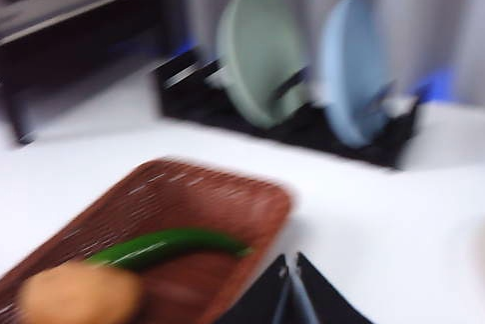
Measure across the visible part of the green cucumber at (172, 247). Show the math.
Actual span ≈ 14.3 cm
Endpoints: (85, 260), (235, 238)
Span in the image = √((235 − 85)² + (260 − 238)²) = 152 px
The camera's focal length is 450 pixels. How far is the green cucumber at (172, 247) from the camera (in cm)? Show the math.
Depth = focal length × actual span ÷ span in the image = 450 × 14.3 ÷ 152 = 42.3 cm
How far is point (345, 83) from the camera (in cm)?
60.2
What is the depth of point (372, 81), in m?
0.688
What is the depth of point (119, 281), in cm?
37.6
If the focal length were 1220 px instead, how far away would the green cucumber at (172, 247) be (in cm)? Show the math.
Depth = focal length × actual span ÷ span in the image = 1220 × 14.3 ÷ 152 = 114.8 cm
